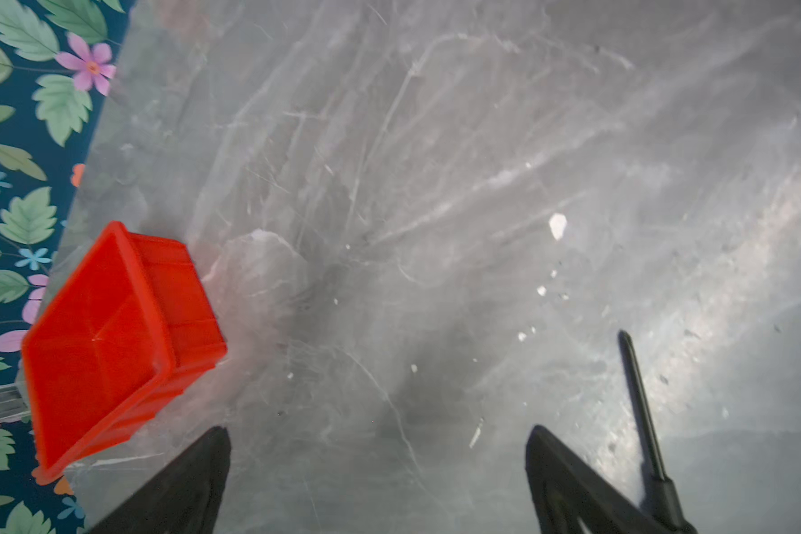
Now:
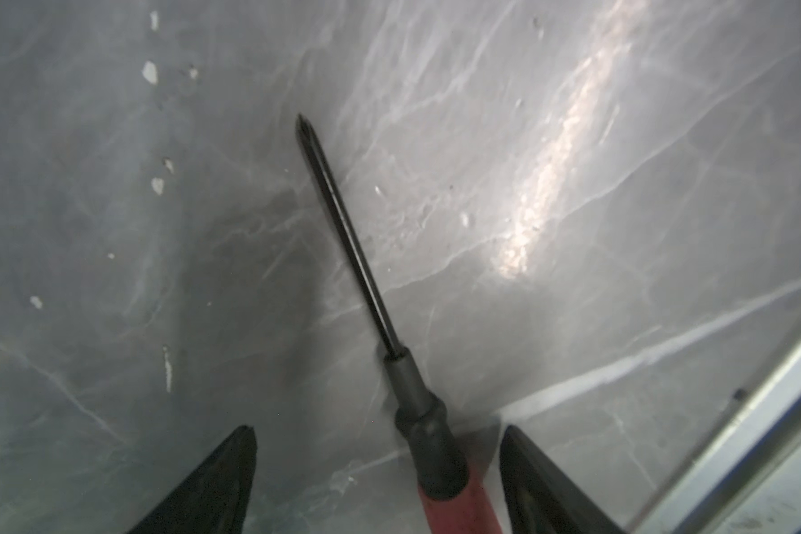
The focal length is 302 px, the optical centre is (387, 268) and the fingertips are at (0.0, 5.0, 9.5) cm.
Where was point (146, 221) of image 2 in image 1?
[506, 350]
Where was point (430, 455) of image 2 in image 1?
out of view
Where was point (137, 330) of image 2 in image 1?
[468, 403]
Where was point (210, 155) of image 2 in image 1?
[559, 332]
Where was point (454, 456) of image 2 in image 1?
out of view
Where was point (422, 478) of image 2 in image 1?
out of view
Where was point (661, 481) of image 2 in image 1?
out of view
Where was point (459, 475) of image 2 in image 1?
out of view
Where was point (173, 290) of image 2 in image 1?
[505, 388]
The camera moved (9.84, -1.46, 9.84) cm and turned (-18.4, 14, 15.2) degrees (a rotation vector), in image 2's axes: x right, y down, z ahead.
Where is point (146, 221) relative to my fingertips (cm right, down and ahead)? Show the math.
Match in image 1: (506, 350)
Lens distortion: small
Without the rotation = (506, 350) rotated by (18.4, -14, -15.2) degrees = (429, 228)
Disparity in x = 429 - 146 = 283 px
Pixels from centre = 429 - 387 = 42 px
Depth = (focal length · move right - pixels from centre · move ahead) / disparity = (302 · 9.84 - 42 · 9.84) / 283 = (2971.68 - 413.28) / 283 = 2558.4 / 283 = 9.0 cm
Right of the camera = (x - centre x) · depth / focal length = (146 - 387) · 9.0 / 302 = -7.2 cm
Down from the camera = (y - centre y) · depth / focal length = (221 - 268) · 9.0 / 302 = -1.4 cm
Offset = (right, down, depth) - fingertips = (-7.2, -1.4, 9.0) - (0.0, 5.0, 9.5) = (-7.2, -6.4, -0.5) cm
If I closed now, would that point be between the fingertips? no
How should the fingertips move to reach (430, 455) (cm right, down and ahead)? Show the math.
Match in image 1: out of view, so can't triangulate
Depth ≈ 8.8 cm
Right of the camera ≈ 1.3 cm
Down from the camera ≈ 5.1 cm
Offset = (right, down, depth) - fingertips = (1.3, 5.1, 8.8) - (0.0, 5.0, 9.5) = (1.3, 0.1, -0.7) cm
If I closed now, would that point be between the fingertips? yes
